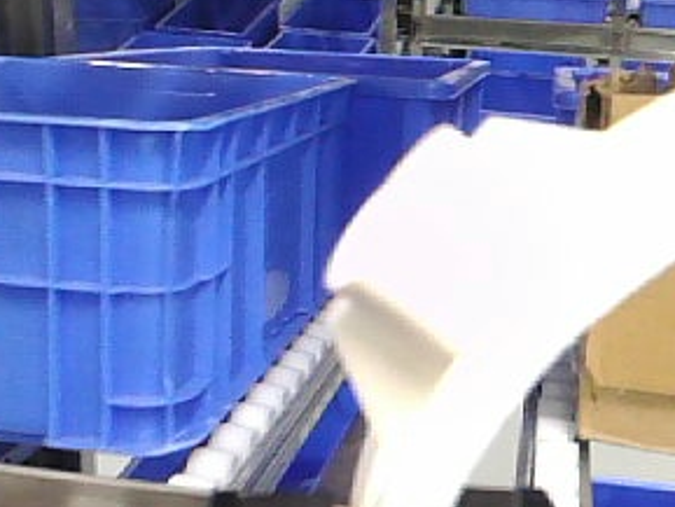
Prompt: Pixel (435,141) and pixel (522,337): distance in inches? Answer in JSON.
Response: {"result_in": 1.2}

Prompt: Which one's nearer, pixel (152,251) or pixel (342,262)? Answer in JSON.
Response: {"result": "pixel (342,262)"}

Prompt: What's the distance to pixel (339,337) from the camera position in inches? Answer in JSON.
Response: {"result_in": 4.7}

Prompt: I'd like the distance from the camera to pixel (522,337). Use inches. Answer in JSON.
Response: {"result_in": 3.8}

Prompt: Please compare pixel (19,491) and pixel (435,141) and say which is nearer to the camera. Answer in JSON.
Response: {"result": "pixel (435,141)"}

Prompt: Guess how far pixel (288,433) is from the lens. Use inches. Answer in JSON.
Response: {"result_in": 26.6}

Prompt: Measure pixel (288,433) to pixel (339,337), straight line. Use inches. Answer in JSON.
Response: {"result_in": 22.3}

